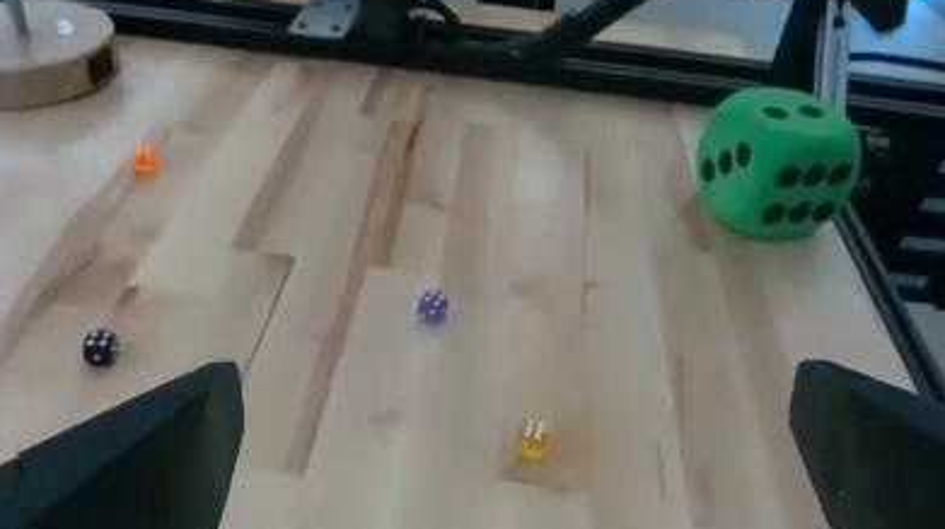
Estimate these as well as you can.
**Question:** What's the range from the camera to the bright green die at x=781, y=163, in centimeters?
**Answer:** 50.4 cm

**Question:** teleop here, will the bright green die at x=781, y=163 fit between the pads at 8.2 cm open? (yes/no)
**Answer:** no

